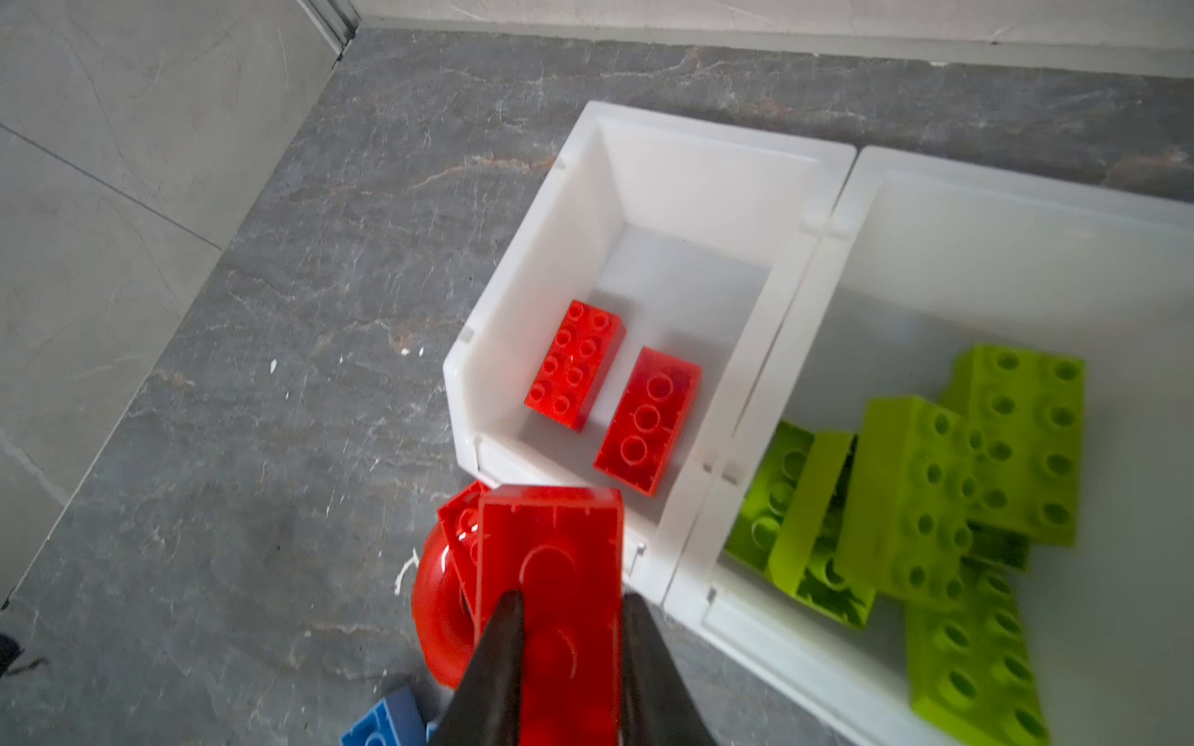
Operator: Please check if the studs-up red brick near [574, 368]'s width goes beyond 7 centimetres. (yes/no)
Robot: No.
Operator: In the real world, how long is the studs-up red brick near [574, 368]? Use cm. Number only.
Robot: 6.2
